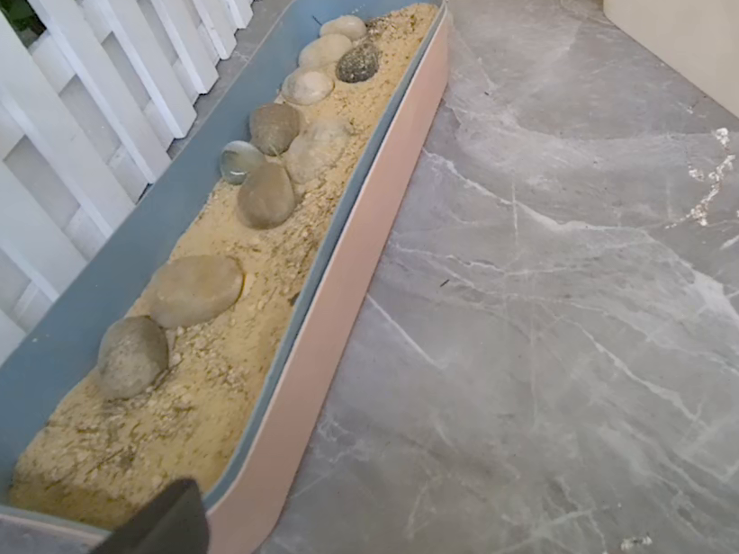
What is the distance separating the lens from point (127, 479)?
20.1 cm

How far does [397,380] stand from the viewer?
233 millimetres

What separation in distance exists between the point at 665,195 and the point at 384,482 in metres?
0.16

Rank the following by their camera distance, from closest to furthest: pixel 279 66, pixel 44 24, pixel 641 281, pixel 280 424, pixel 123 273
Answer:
pixel 280 424 < pixel 641 281 < pixel 123 273 < pixel 44 24 < pixel 279 66

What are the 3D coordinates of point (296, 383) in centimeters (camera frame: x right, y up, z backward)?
(-2.0, -3.0, -20.7)

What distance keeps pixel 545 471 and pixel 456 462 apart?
0.095 ft

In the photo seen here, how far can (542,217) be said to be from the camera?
258 mm

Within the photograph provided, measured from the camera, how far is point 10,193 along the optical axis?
0.841ft

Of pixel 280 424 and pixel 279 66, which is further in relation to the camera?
pixel 279 66

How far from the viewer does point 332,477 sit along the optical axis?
0.22 metres

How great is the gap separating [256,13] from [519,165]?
0.825 ft

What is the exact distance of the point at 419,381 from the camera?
0.23 metres

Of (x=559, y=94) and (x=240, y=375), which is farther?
(x=559, y=94)

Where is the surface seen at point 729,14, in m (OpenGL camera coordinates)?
(0.164, 0.111, -0.236)

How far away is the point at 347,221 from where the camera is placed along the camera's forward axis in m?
0.23

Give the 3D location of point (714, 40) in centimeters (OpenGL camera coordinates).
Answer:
(16.6, 10.6, -25.4)

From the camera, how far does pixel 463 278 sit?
250 mm

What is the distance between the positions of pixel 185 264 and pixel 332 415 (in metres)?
0.07

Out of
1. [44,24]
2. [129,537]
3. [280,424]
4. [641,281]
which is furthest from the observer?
[44,24]

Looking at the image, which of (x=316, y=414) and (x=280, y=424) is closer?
(x=280, y=424)

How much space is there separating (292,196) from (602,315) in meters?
0.13

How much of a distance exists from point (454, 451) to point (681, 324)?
9.3cm

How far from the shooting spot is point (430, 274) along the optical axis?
25.7 cm
